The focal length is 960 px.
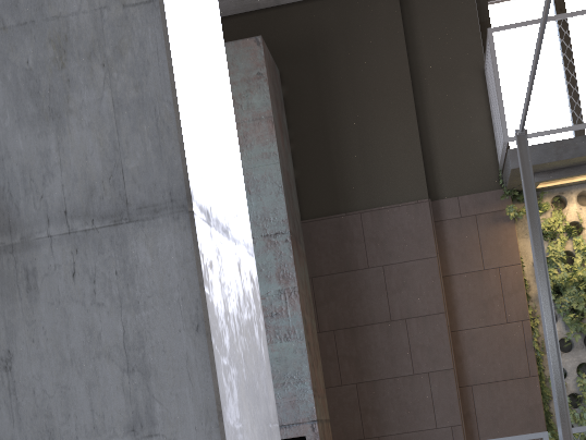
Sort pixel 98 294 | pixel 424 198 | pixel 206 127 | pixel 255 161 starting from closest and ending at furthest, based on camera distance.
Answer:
pixel 98 294
pixel 206 127
pixel 255 161
pixel 424 198

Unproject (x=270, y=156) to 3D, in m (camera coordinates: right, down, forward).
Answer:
(-0.18, -0.51, 8.12)

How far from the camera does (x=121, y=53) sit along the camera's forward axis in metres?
1.70

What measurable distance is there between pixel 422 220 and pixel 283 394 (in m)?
2.07

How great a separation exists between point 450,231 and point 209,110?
22.7ft

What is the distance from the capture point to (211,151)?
1870mm

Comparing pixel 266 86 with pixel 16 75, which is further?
pixel 266 86

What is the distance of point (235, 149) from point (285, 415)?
19.0ft

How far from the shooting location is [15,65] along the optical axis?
1.73 metres

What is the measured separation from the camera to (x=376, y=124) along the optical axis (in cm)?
886

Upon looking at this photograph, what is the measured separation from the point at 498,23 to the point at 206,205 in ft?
25.8

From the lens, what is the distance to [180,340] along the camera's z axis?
1.59m

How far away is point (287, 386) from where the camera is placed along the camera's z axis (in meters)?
7.71

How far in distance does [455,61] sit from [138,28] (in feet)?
24.8

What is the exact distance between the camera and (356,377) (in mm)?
8415

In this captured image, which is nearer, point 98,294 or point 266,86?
point 98,294

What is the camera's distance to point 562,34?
29.5 feet

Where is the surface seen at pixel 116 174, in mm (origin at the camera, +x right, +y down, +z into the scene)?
(-297, -72, 1662)

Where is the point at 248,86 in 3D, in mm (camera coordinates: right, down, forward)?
(-359, -1072, 8259)

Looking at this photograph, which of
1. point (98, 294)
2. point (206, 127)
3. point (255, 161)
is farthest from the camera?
point (255, 161)

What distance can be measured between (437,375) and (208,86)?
6702mm

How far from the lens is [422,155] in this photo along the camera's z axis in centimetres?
873

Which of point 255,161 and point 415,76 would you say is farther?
point 415,76
